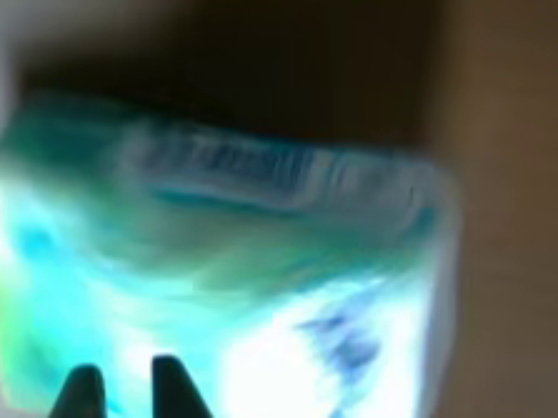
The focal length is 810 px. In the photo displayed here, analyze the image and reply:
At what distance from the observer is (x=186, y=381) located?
8.8cm

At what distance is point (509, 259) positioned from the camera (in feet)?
0.609

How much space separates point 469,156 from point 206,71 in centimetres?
5.6

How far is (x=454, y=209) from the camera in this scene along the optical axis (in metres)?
0.176

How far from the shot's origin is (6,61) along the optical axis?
5.46 inches

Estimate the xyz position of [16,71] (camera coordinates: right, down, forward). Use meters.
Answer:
(-0.047, -0.025, 0.140)

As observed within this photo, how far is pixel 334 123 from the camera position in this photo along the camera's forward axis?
6.32 inches

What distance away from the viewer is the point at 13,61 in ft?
0.456

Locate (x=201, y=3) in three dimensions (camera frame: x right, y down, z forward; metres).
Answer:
(-0.014, -0.037, 0.143)

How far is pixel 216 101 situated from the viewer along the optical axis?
0.500ft

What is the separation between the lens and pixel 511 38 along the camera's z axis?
161 mm

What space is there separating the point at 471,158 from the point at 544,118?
0.015 meters

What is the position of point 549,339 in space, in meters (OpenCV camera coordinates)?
(0.058, 0.028, 0.198)

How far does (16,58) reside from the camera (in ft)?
0.457
